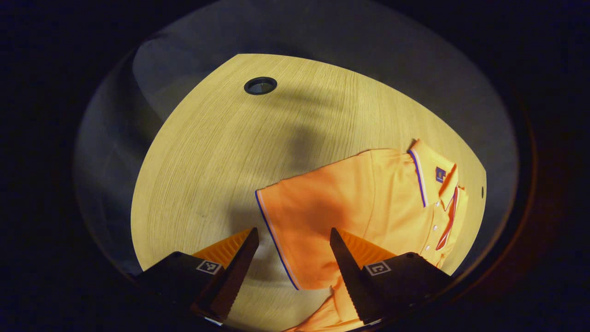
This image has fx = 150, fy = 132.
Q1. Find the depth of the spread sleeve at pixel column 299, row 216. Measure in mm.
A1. 157 mm

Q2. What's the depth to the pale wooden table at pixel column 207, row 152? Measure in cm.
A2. 17.0 cm

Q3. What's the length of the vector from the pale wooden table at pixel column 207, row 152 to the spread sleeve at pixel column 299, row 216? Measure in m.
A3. 0.149 m

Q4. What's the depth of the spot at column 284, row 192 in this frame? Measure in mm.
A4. 163 mm

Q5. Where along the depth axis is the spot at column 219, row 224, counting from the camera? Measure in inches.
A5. 5.8 in

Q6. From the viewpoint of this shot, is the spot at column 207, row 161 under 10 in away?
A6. yes

